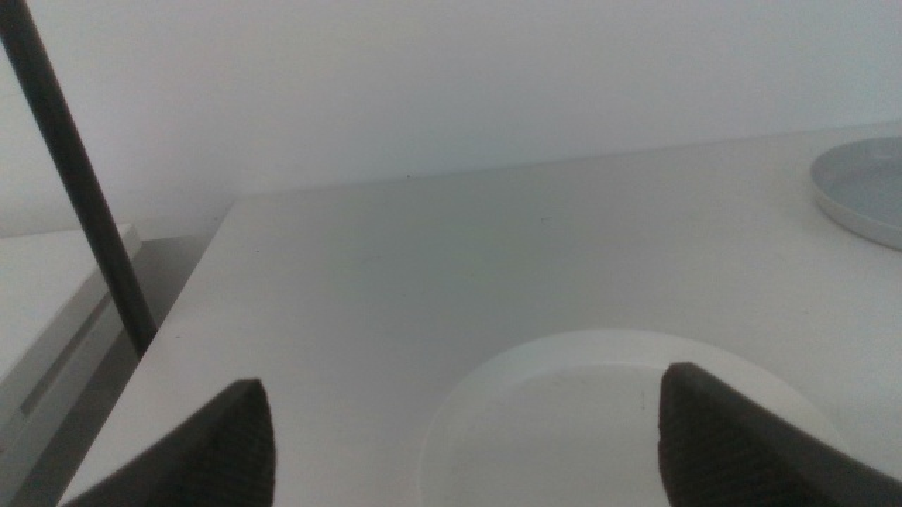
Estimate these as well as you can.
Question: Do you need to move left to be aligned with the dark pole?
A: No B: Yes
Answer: B

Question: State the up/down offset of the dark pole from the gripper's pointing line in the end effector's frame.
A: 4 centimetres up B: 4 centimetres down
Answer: A

